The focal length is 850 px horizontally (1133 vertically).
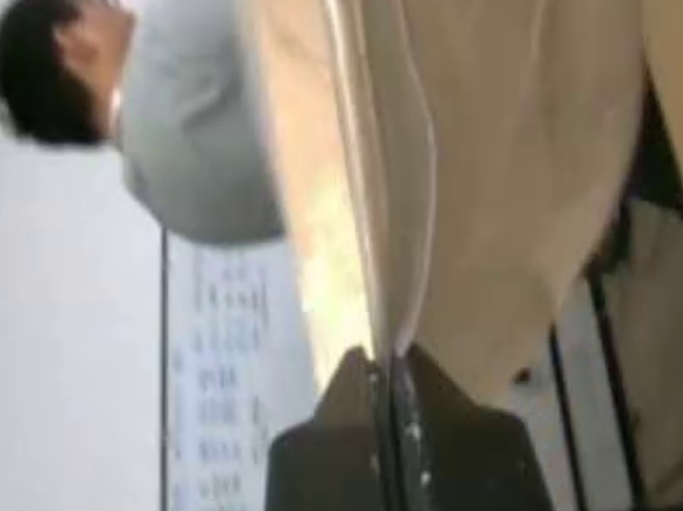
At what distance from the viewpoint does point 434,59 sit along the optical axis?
0.496 ft

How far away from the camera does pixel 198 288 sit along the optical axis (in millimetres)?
2874

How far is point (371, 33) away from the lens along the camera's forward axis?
144mm

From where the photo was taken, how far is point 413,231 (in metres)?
0.150

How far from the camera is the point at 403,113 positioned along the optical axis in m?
0.148
